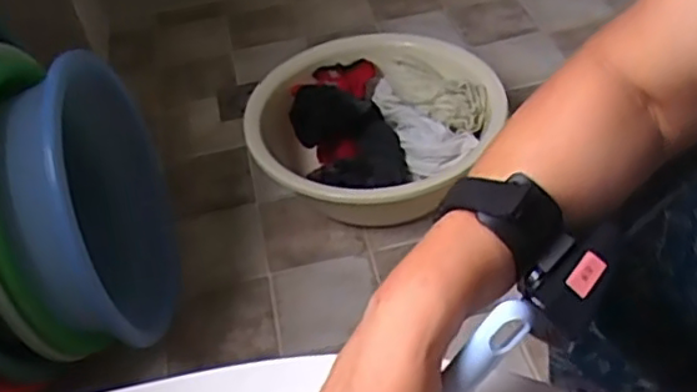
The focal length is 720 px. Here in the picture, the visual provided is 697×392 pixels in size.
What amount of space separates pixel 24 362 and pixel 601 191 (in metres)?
0.65

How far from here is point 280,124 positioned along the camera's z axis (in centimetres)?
111.4

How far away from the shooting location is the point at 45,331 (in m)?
0.80

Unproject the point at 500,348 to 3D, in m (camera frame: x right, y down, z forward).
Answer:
(0.075, 0.075, 0.354)

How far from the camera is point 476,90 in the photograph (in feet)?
3.58

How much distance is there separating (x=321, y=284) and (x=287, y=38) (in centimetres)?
66.0

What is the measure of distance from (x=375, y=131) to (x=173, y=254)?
34.7 cm

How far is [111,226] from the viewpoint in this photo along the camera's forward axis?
928mm

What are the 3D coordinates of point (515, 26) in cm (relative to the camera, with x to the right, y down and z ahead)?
(32.8, -33.3, 141.6)

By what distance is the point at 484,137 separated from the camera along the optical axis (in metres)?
1.07

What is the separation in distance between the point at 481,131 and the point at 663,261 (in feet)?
2.09

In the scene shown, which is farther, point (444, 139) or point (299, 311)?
point (444, 139)

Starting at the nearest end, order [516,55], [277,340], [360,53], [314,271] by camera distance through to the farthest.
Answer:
[277,340] → [314,271] → [360,53] → [516,55]

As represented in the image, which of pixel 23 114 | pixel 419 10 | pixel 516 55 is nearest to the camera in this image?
pixel 23 114

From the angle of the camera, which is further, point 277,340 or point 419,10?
point 419,10

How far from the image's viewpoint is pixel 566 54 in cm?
137.4

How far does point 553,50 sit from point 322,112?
535 millimetres

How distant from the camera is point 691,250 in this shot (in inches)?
17.71

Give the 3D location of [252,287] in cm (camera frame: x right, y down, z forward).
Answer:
(-13.5, 13.0, 101.9)

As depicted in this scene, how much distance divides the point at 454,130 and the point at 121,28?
760mm

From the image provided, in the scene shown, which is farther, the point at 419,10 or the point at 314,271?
the point at 419,10

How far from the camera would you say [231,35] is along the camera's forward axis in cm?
151.1

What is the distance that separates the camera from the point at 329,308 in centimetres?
95.7
